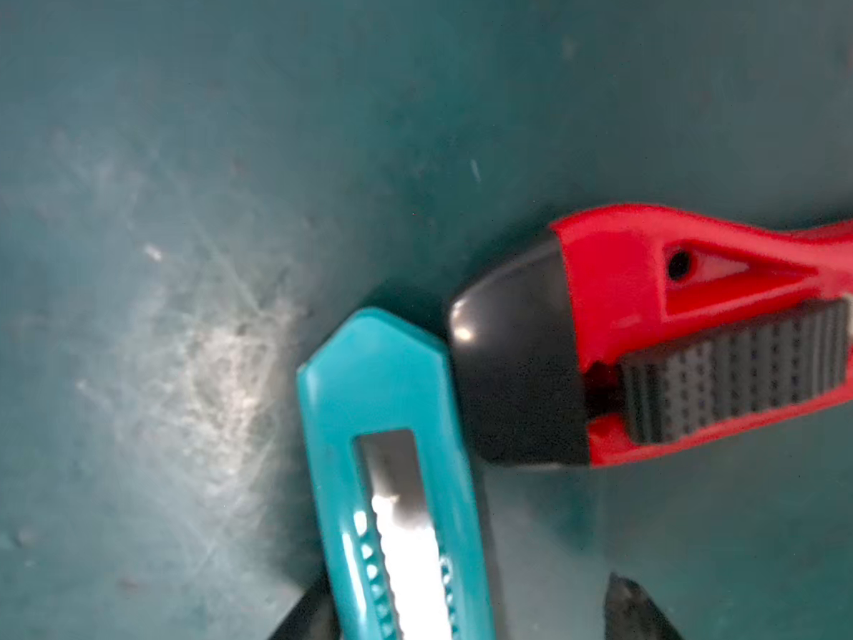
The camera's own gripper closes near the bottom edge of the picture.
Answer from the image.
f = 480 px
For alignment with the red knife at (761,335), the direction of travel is right.
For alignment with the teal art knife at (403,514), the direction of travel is left.
